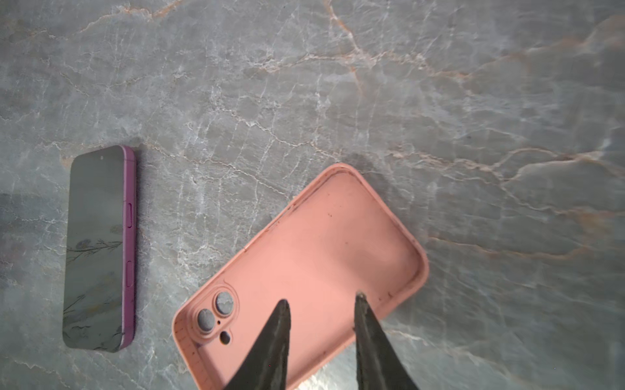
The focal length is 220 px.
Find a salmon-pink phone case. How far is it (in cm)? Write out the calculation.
Position in the image: (337, 247)
Endpoints: (248, 243), (339, 351)
Apparent size = √((339 − 248)² + (351 − 243)²) = 141 px
Actual size ≈ 7.7 cm
Distance = focal length × actual size / apparent size = 220 × 7.7 / 141 = 12.0 cm
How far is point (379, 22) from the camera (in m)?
0.138
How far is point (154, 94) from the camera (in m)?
0.189
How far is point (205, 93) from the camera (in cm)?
17.2
